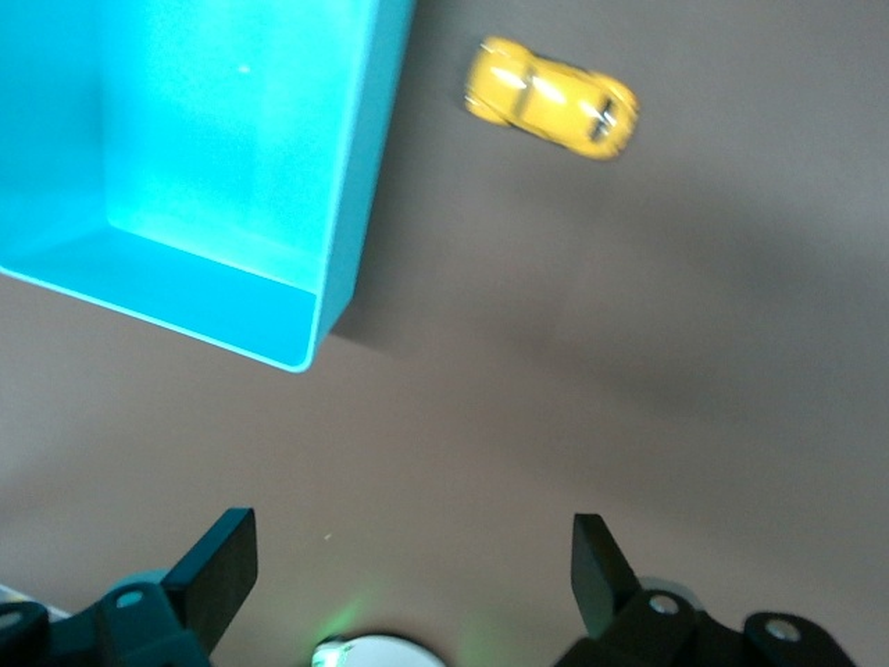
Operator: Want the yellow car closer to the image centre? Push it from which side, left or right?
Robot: Right.
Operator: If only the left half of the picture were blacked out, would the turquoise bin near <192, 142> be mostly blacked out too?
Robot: Yes.
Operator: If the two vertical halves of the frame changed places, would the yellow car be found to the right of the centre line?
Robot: No.
